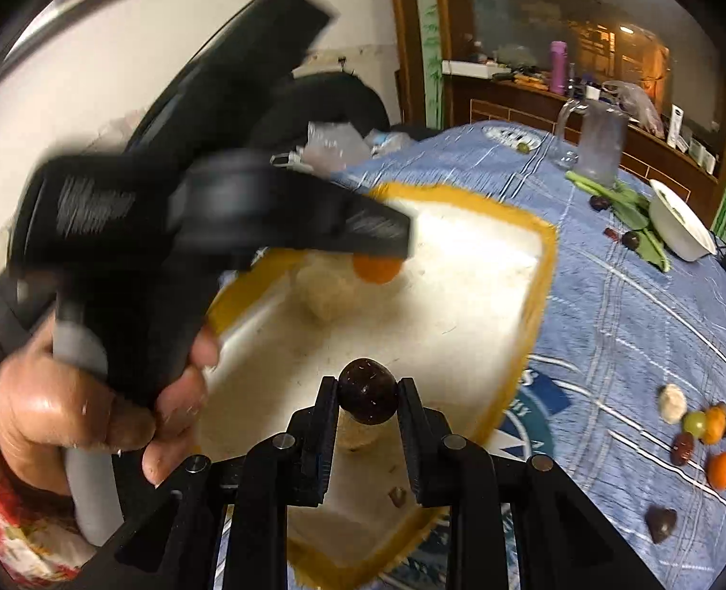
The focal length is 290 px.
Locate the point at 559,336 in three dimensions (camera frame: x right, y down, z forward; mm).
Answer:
(149, 30, 184)

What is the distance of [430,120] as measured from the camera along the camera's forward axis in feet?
4.478

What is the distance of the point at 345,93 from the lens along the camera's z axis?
3.306 feet

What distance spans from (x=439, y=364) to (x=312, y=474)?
0.134 metres

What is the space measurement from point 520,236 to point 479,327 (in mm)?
103

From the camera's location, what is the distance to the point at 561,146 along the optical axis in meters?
0.348

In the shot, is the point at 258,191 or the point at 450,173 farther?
the point at 450,173

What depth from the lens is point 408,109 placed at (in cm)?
132.6

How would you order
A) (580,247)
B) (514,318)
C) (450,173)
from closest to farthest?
(514,318) < (580,247) < (450,173)

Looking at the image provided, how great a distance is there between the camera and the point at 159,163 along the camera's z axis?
41mm

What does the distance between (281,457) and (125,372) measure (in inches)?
1.93

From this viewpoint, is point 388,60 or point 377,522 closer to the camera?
point 377,522

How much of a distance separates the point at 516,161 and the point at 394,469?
47.1 centimetres

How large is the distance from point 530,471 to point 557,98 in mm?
1188

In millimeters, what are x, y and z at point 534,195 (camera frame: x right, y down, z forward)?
(220, -130, 315)

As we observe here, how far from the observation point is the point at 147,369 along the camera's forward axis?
6.3cm

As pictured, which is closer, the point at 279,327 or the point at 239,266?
the point at 239,266

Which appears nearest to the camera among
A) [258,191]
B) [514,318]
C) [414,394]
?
[258,191]

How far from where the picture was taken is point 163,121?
39 millimetres

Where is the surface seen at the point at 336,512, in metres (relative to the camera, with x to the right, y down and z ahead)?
(-0.015, 0.116, 0.125)

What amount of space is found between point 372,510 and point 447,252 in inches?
8.52

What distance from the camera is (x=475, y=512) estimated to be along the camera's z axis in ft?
0.155

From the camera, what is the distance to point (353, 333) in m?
0.210
